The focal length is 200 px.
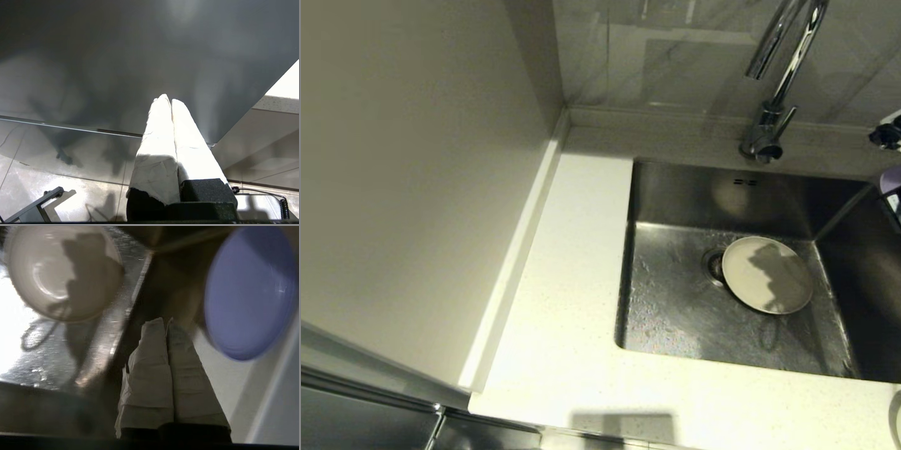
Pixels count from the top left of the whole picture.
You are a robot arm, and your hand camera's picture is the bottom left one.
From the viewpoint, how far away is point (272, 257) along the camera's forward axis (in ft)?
1.068

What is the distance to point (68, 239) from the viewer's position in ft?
1.191

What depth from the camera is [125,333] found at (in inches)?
18.55

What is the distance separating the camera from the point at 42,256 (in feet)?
1.164

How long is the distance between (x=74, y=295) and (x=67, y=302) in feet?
0.068

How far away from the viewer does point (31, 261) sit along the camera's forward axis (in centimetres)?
34.9

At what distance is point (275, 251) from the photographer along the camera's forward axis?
0.321 m

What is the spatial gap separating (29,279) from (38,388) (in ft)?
0.738

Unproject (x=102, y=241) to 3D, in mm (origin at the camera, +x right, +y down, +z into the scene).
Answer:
(-92, -187, 388)

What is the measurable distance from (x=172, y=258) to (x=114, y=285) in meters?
0.133

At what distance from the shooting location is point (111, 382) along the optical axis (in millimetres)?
467

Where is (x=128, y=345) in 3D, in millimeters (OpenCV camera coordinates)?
(-49, 17, 461)

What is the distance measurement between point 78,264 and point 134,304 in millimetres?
147

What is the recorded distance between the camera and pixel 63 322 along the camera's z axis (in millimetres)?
411
